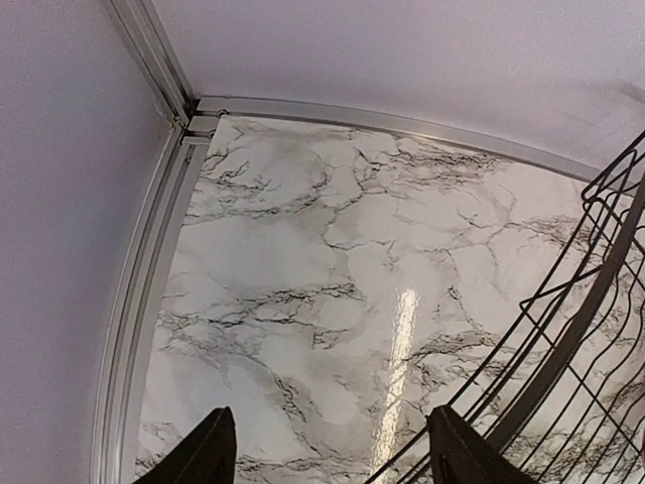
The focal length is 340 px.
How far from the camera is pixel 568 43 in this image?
201 millimetres

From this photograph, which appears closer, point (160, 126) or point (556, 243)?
point (556, 243)

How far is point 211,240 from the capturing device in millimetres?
294

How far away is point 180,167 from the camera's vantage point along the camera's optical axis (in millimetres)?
336

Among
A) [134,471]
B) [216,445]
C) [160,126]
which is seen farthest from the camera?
[160,126]

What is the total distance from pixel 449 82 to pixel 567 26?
0.127 metres

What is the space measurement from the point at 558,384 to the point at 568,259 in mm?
124

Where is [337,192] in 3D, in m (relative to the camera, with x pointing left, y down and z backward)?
(-0.008, -0.052, -0.306)

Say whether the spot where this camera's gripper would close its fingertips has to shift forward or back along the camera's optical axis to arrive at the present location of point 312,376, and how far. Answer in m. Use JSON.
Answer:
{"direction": "forward", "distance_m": 0.166}

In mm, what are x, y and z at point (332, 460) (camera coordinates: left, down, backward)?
(-3, 170, -239)

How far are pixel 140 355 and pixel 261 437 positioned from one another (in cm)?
13.2

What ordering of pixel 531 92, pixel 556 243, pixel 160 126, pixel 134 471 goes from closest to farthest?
pixel 134 471 → pixel 531 92 → pixel 556 243 → pixel 160 126

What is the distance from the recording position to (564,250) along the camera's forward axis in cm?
28.9

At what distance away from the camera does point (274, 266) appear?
0.939 ft

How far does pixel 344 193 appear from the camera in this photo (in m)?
0.306

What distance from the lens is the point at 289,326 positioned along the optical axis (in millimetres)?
271

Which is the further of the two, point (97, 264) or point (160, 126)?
point (160, 126)

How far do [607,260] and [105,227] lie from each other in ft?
1.294

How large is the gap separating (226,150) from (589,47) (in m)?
0.355

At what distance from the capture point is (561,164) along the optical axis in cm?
32.0

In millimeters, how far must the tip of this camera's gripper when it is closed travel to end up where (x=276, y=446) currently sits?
188

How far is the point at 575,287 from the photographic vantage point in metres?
0.277

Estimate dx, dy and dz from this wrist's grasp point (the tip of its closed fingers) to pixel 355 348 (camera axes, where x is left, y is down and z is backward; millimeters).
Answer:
(-20, 27, -173)

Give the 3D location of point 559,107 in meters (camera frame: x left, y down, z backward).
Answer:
(-0.231, -0.142, -0.266)

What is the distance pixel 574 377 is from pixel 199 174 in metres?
0.418

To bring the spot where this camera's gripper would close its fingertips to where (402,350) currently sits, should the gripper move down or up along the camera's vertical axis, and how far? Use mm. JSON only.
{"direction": "down", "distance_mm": 29}

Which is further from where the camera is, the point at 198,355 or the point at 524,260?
the point at 524,260
